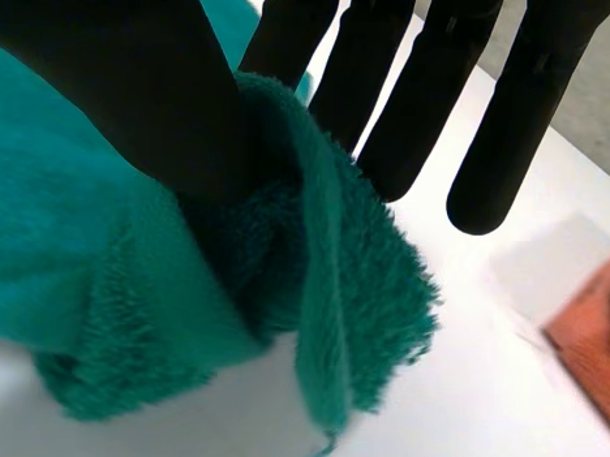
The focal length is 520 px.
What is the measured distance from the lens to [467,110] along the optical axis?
0.459 m

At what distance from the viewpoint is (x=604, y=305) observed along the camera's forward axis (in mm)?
259

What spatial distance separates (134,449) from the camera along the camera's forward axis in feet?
0.469

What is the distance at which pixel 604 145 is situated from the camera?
548 mm

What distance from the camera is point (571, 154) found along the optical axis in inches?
20.32

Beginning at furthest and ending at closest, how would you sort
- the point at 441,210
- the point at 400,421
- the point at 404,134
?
the point at 441,210 > the point at 400,421 > the point at 404,134

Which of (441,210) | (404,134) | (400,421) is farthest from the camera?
(441,210)

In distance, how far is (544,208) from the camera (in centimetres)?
37.5

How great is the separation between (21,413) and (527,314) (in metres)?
0.233

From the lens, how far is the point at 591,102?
54.0 cm

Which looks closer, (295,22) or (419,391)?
(295,22)

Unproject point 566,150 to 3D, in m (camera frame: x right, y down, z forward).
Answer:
(0.269, -0.081, 0.518)

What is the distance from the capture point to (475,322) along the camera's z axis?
0.803 feet

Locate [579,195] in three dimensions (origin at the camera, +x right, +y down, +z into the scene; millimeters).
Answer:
(237, -28, 436)

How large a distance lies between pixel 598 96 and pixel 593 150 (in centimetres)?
5.9

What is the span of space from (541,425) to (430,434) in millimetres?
60

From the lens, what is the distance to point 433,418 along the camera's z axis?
196 mm

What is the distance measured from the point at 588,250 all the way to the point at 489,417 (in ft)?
0.690

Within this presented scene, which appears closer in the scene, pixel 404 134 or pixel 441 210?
pixel 404 134

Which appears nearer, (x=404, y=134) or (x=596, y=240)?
(x=404, y=134)

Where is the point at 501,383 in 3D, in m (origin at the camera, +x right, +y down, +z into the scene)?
(0.086, 0.068, 0.224)

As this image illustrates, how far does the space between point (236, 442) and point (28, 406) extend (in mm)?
58

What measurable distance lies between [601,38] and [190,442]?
56.0cm
